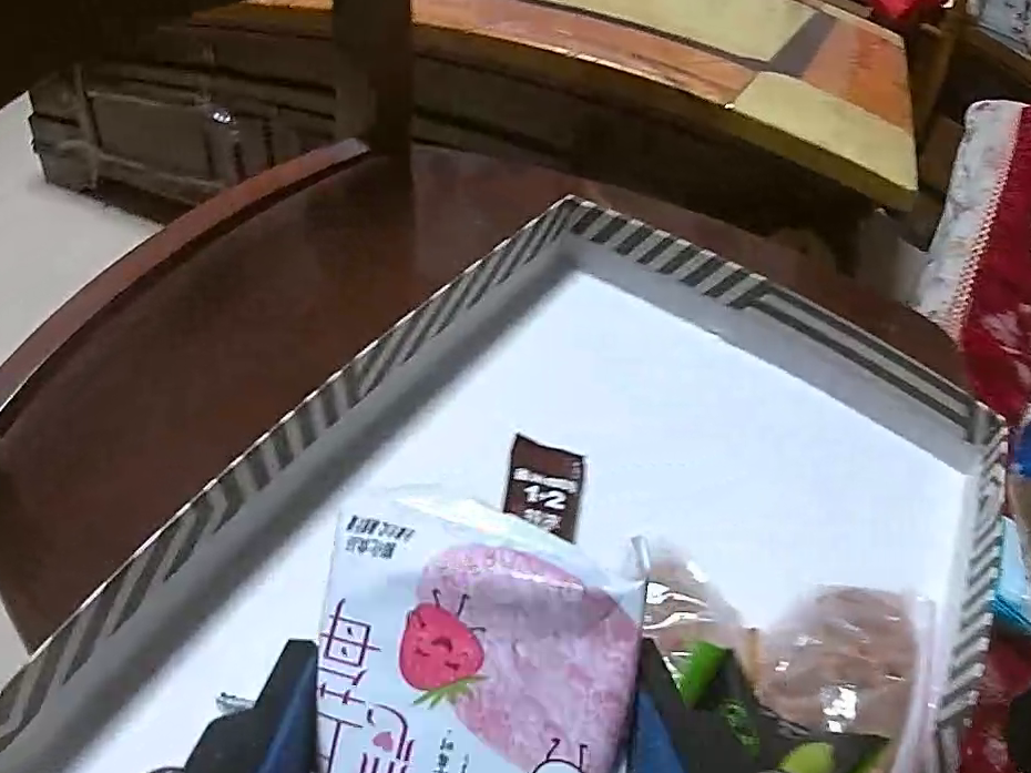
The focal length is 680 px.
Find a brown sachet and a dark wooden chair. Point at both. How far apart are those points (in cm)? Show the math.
Brown sachet: pixel (549, 488), depth ≈ 22.7 cm
Dark wooden chair: pixel (211, 272), depth ≈ 31.4 cm
Gap across the image ≈ 18.9 cm
Depth gap = 31.4 − 22.7 = 8.7 cm
Total distance = √(gap across the image² + depth gap²) = √(18.9² + 8.7²) = 20.8 cm
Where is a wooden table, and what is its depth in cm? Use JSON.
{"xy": [643, 28], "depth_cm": 55.5}
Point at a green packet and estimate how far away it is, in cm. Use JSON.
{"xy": [809, 760], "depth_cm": 12.2}
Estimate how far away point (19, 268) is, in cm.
100.0
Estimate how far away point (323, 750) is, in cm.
10.3
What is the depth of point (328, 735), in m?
0.103
